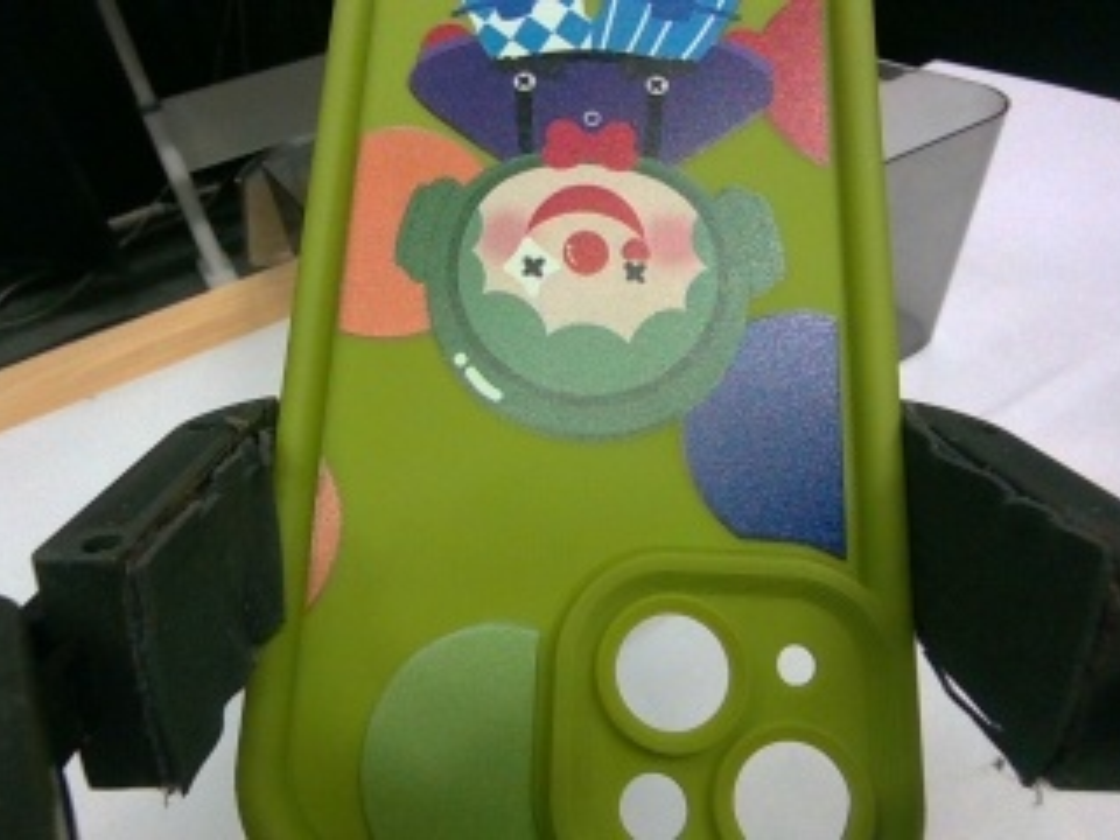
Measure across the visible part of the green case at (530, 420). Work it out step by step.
Physical size ≈ 6.9 cm
Opposite edges: (281, 420), (897, 420)
Size in the image = 897 − 281 = 616 px
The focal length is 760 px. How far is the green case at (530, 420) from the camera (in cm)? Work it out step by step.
Depth = focal length × physical size / size in the image = 760 × 6.9 / 616 = 8.5 cm
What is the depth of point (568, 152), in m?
0.092
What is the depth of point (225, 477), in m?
0.074
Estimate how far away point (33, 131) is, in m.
1.349
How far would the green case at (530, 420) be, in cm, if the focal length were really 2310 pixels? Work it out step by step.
Depth = focal length × physical size / size in the image = 2310 × 6.9 / 616 = 25.9 cm
